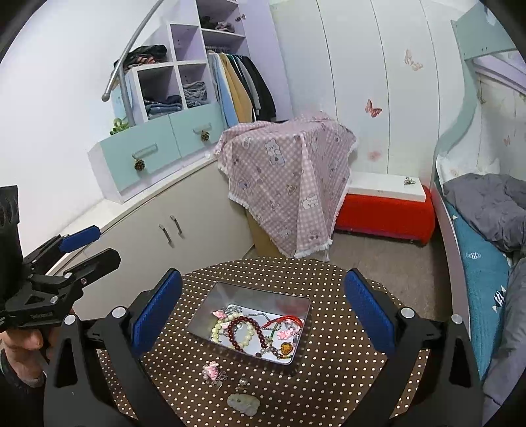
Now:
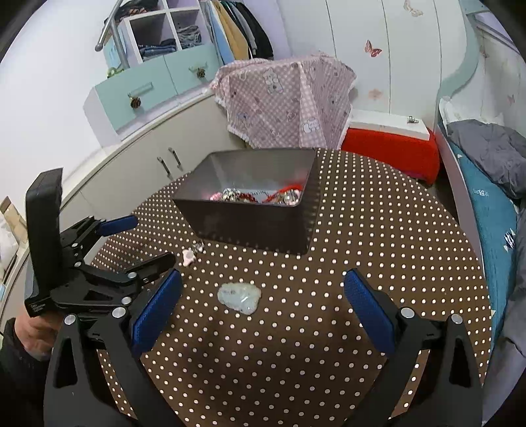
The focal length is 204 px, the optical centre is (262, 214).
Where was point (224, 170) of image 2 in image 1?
[229, 295]
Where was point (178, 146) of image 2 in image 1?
[180, 214]
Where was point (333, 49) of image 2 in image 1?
[334, 109]
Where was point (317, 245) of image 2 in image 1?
[304, 369]
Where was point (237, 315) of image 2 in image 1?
[242, 415]
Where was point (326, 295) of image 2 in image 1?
[307, 405]
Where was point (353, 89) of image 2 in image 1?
[353, 152]
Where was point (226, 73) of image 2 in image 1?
[229, 137]
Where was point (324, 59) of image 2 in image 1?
[326, 125]
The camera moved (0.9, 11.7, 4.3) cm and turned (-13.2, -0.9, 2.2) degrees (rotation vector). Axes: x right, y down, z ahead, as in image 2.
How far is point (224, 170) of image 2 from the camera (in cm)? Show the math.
In image 1: (229, 295)
Lens distortion: too large to triangulate
Depth ≈ 27.5 cm
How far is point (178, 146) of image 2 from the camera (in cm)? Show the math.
In image 1: (180, 214)
Lens distortion: too large to triangulate
Depth ≈ 81.9 cm
